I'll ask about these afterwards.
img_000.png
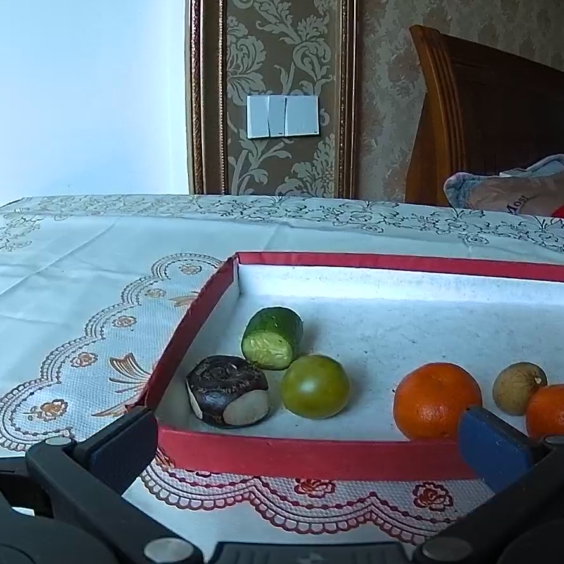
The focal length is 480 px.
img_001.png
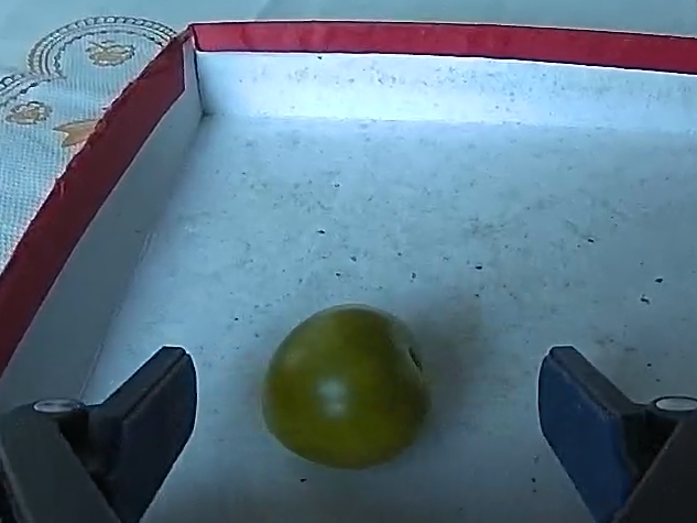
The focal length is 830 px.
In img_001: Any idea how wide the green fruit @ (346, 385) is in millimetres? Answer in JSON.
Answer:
{"answer_mm": 34}
